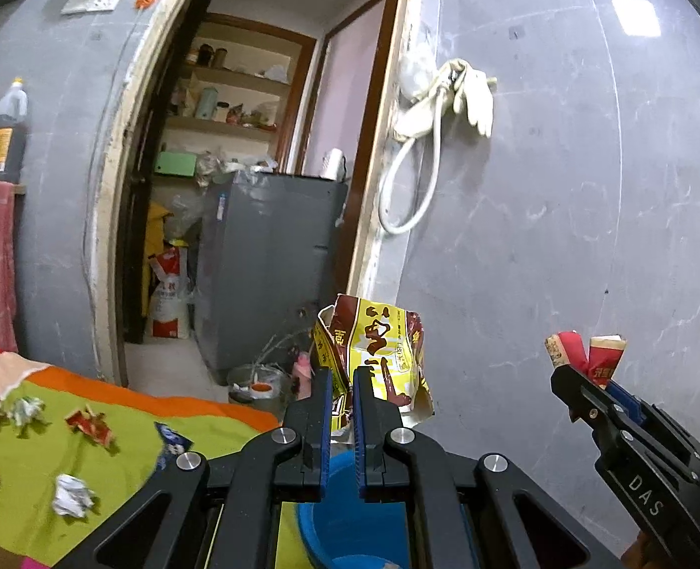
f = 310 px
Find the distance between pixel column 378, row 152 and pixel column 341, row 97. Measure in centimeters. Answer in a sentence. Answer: Pixel column 378, row 152 and pixel column 341, row 97 are 83.5 cm apart.
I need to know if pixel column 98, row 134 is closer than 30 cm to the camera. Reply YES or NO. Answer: NO
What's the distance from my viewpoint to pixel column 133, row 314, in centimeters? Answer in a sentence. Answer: The camera sees pixel column 133, row 314 at a depth of 123.4 cm.
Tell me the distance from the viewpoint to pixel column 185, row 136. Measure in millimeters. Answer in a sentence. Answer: The estimated depth of pixel column 185, row 136 from the camera is 1567 mm.
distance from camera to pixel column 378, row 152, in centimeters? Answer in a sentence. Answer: The camera sees pixel column 378, row 152 at a depth of 84.3 cm.
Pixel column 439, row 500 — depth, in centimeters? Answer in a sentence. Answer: Pixel column 439, row 500 has a depth from the camera of 5.0 cm.
